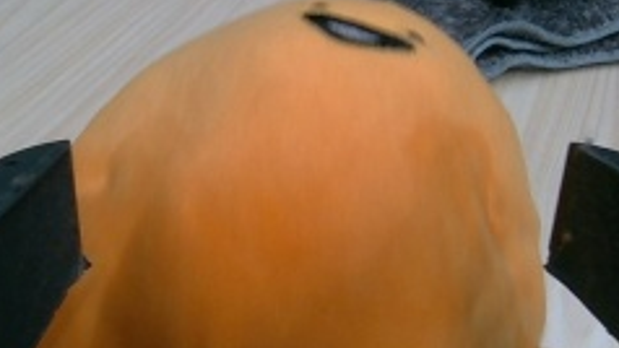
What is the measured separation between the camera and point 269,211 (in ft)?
0.273

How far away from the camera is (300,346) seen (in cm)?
8.4

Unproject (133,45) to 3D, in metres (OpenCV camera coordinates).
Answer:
(-0.090, -0.066, 0.280)

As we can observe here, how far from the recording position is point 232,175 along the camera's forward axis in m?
0.084

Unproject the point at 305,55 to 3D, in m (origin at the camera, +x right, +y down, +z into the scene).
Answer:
(-0.001, -0.019, 0.091)

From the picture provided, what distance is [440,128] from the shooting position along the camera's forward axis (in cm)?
9.1

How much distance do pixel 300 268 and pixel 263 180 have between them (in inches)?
0.54

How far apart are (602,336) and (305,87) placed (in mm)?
166

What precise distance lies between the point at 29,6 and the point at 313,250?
0.928 feet

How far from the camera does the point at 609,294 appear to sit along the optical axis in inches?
3.70

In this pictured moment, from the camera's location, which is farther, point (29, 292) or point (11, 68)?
point (11, 68)

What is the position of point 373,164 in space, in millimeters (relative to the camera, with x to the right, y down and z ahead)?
(9, -1, 84)

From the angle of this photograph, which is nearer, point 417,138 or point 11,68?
point 417,138

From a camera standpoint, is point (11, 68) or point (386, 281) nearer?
point (386, 281)

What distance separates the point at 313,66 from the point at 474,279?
0.137 feet

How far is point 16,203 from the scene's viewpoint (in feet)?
0.235

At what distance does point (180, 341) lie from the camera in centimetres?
8.8

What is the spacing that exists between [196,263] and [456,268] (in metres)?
0.039

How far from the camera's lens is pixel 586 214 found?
9.8 cm

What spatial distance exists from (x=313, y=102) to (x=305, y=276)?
0.085ft

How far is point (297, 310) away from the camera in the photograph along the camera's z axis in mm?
83
